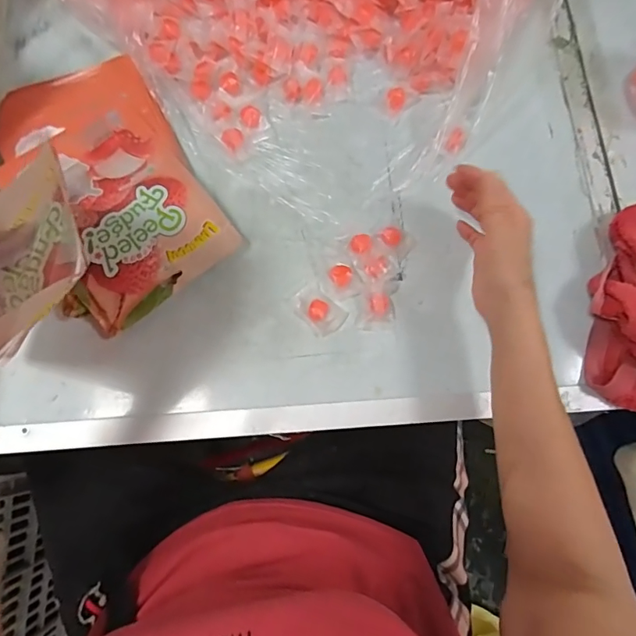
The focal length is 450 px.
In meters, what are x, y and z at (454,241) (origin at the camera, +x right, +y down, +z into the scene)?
(0.141, -0.079, 0.457)

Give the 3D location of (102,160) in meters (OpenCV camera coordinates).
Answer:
(-0.225, -0.164, 0.463)

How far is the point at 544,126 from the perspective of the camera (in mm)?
493

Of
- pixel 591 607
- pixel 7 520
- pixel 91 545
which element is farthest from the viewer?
pixel 7 520

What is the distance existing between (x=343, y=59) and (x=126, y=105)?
9.65 inches

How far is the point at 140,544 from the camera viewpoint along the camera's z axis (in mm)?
470

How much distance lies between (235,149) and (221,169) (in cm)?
2.6

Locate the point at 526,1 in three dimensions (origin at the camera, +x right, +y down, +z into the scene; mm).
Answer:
(225, -342, 474)

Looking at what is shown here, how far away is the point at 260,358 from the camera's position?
43.5 centimetres

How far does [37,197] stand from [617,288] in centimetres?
47.0

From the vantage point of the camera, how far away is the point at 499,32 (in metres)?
0.46

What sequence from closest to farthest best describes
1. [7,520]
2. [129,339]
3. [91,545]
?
1. [129,339]
2. [91,545]
3. [7,520]

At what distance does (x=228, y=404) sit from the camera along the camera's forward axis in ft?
1.40

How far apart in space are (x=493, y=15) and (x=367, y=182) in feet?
0.69

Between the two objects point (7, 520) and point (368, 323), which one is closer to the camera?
point (368, 323)

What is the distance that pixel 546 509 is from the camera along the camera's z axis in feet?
1.05

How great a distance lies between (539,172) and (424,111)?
0.14 meters

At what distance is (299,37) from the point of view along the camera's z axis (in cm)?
48.6

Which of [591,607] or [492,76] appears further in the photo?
[492,76]

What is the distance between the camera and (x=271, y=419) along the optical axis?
419 millimetres

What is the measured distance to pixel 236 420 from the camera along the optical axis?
0.42 metres

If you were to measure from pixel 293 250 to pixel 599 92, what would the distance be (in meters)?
0.39

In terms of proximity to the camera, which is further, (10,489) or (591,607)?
(10,489)
